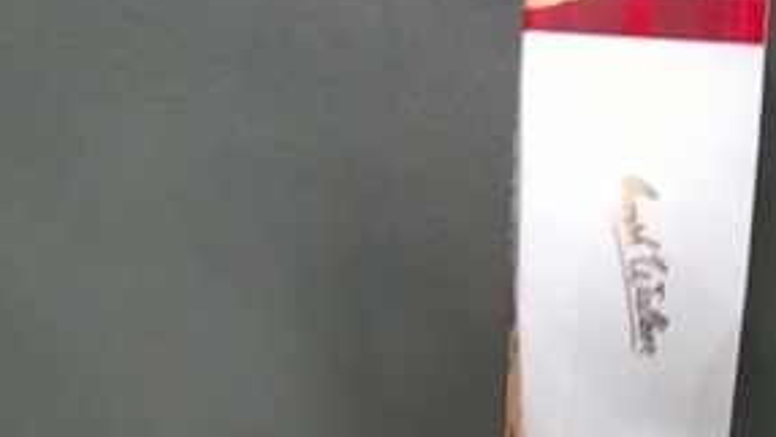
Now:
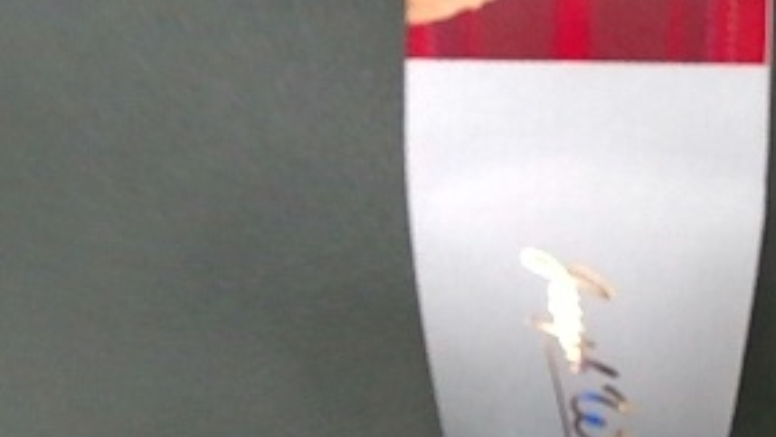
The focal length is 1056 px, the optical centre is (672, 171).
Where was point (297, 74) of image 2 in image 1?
out of view
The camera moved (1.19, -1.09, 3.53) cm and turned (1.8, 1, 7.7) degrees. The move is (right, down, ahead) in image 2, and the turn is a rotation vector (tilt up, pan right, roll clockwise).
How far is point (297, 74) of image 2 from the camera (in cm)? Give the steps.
Same point in image 1: out of view, so can't triangulate
Depth ≈ 20.9 cm
